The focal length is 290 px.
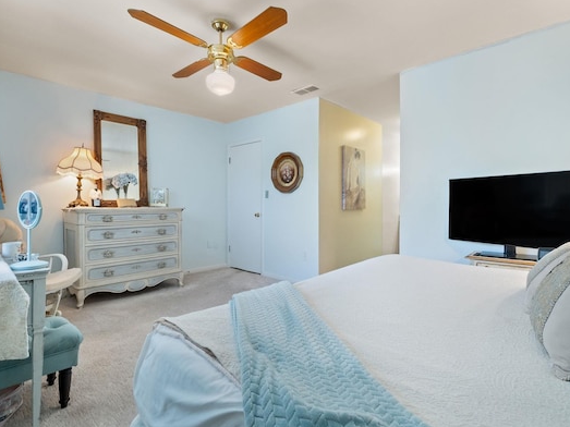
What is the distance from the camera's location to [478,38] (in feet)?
7.82

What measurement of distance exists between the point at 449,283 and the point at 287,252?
2.73 metres

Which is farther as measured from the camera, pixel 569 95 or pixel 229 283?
pixel 229 283

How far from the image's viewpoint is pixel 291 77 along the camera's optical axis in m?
3.14

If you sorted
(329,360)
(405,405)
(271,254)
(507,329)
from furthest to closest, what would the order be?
1. (271,254)
2. (507,329)
3. (329,360)
4. (405,405)

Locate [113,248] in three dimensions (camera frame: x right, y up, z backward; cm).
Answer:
(-191, -39, -322)

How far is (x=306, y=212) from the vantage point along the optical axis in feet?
12.8

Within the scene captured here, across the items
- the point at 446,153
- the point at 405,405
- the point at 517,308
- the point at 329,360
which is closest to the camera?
the point at 405,405

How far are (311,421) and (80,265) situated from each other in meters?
3.28

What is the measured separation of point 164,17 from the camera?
2111 millimetres

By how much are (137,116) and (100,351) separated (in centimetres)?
302

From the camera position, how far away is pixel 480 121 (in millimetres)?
2608

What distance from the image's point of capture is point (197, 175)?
14.9 ft

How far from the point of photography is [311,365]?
75cm

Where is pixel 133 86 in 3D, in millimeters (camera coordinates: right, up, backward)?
(-1763, 1481, -3327)

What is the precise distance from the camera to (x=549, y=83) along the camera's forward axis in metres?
2.27

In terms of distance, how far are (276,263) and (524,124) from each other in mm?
3181

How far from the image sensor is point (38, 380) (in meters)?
1.38

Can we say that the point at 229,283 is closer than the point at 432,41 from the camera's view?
No

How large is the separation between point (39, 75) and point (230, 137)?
2472mm

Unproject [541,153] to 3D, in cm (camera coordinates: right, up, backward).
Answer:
(209, 50, -234)

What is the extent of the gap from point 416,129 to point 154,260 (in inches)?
132
